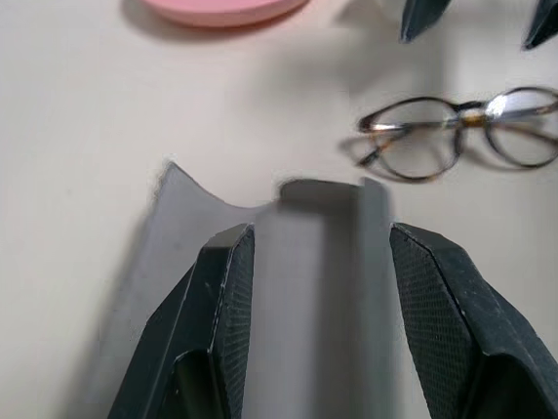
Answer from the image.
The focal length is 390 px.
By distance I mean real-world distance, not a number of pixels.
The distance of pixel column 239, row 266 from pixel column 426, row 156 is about 16.3 cm.
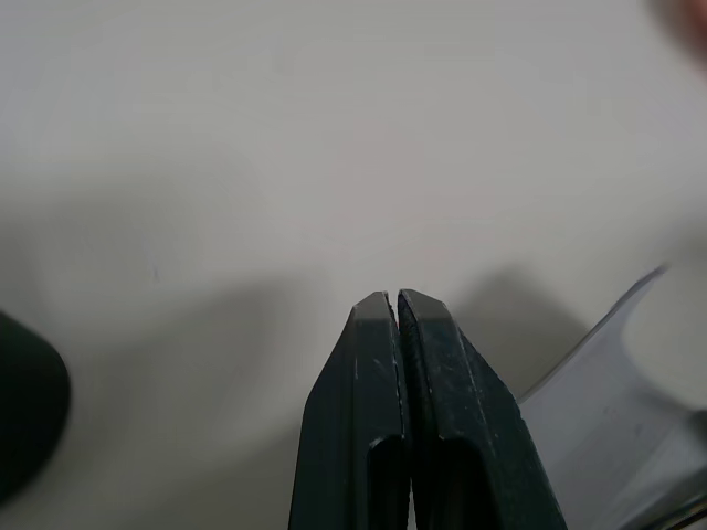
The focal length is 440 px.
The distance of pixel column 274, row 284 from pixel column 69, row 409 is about 7.0 cm.
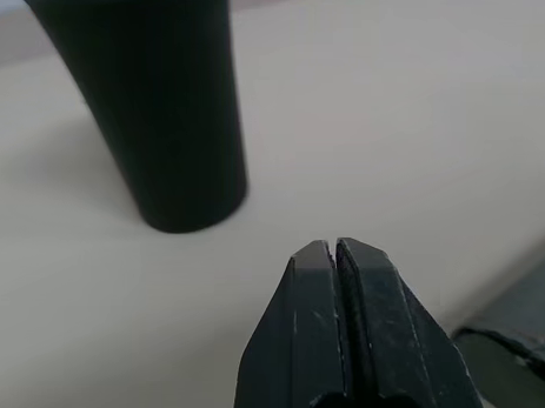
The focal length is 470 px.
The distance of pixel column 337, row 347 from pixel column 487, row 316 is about 9.1 cm.
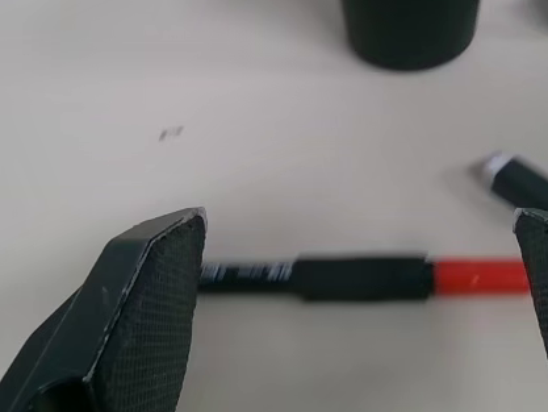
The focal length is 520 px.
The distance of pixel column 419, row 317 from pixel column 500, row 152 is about 6.9 cm.
